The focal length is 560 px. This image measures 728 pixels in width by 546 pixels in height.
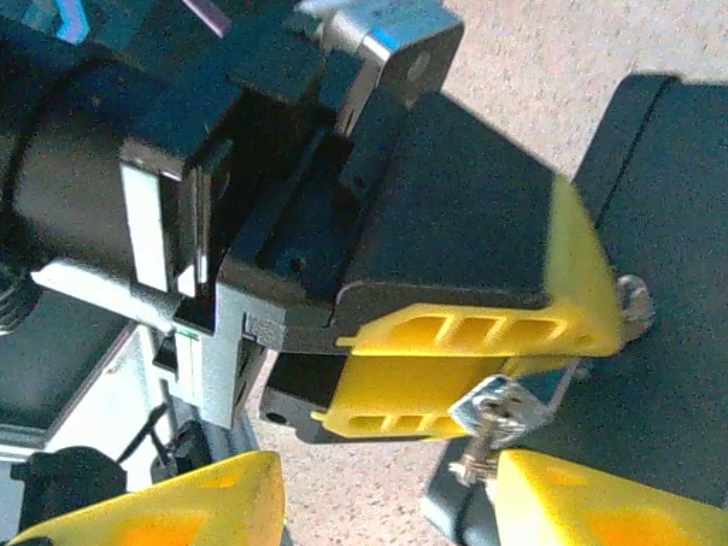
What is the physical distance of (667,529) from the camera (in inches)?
2.59

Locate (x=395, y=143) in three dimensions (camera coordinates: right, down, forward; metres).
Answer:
(0.007, -0.027, 0.117)

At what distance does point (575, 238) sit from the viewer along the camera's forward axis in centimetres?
10.9

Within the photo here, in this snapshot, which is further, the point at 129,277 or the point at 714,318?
the point at 714,318

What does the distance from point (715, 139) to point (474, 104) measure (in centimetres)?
27.7

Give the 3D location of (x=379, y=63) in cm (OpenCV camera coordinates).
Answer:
(0.4, -5.7, 14.9)

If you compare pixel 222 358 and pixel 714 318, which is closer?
pixel 222 358

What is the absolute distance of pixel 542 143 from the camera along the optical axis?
362 mm

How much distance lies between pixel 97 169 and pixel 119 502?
2.49 inches

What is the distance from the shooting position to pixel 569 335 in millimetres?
110

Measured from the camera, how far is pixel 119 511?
0.071m

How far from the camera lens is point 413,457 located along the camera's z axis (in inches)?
13.41

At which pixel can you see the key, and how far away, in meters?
(497, 413), 0.126 meters

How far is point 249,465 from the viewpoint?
83 millimetres

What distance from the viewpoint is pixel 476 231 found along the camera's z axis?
0.100 meters

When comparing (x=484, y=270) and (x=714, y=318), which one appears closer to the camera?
(x=484, y=270)

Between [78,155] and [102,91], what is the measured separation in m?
0.016

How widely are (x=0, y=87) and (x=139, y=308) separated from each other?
0.050 m
